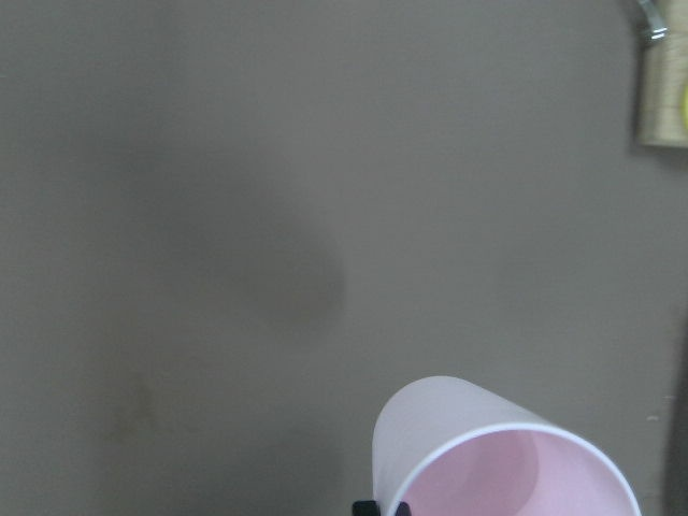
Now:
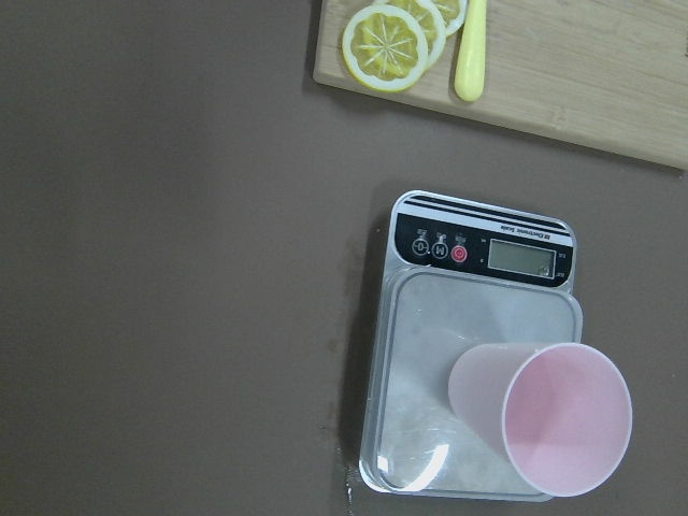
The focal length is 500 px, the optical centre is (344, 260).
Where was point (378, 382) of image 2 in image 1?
out of view
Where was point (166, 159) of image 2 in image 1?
[496, 250]
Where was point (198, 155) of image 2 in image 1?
[525, 240]
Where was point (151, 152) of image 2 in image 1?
[481, 244]
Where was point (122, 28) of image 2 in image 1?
[443, 119]
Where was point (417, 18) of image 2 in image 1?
out of view
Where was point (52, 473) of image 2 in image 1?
out of view
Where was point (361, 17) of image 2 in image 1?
out of view
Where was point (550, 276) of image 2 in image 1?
out of view
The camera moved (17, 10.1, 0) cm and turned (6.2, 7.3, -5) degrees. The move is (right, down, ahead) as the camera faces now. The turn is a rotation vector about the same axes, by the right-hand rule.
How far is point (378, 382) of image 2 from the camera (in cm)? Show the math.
Match in image 1: out of view, so can't triangulate
Estimated depth ~ 32.1 cm
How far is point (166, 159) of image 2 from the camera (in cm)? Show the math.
Match in image 1: (496, 250)
Lens distortion: small
Corrected for the turn = (496, 250) rotated by (-6.2, -7.3, 5) degrees = (427, 314)
Shift in x = 427 - 166 = 261 px
Pixels from centre = 427 - 344 = 83 px
Depth = (focal length * move right - pixels from centre * move ahead) / shift = (500 * 17 - 83 * 0) / 261 = (8500 - 0) / 261 = 8500 / 261 = 32.6 cm
